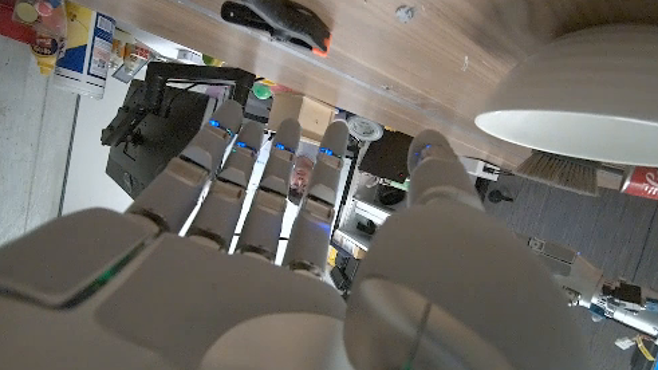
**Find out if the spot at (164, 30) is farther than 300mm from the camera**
yes

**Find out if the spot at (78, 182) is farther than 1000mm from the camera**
yes

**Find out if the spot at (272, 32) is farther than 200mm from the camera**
yes

